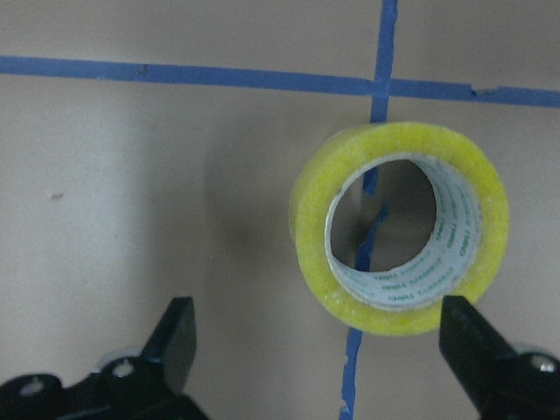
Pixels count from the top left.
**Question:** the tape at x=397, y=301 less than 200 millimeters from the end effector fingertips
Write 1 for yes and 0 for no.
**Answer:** 1

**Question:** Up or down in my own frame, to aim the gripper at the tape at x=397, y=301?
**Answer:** down

